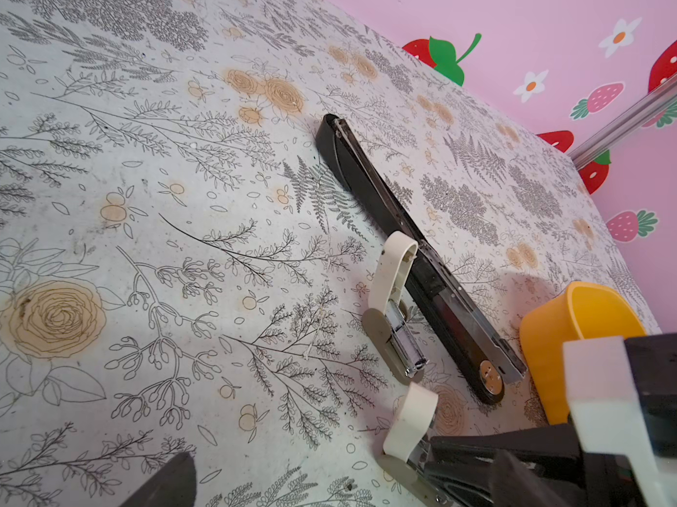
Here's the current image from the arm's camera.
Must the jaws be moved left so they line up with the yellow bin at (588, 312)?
No.
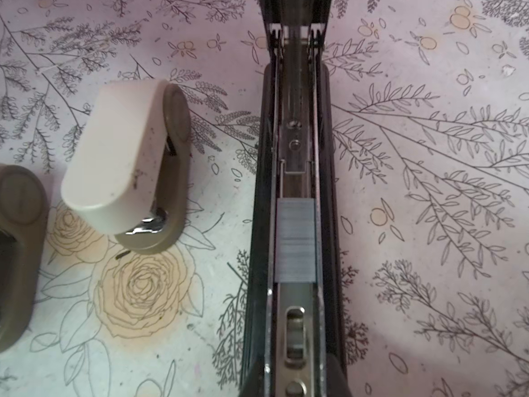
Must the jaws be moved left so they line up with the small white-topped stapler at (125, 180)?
Yes.
